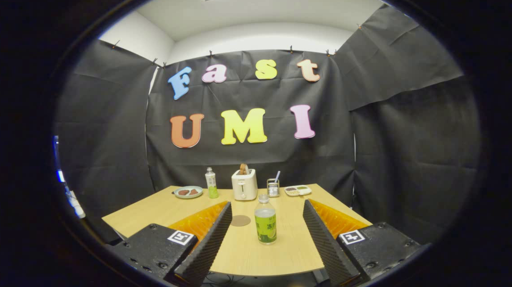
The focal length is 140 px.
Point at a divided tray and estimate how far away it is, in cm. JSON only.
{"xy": [298, 190], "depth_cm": 82.1}
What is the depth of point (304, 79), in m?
1.110
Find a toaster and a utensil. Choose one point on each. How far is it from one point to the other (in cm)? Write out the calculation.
Toaster: pixel (245, 184), depth ≈ 75.3 cm
Utensil: pixel (273, 187), depth ≈ 81.7 cm
Offset in the image plane ≈ 16.0 cm
Depth offset = 81.7 − 75.3 = 6.4 cm
Total distance = √(offset in the image plane² + depth offset²) = √(16.0² + 6.4²) = 17.2 cm
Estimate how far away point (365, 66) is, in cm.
73.2
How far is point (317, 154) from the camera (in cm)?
106.6
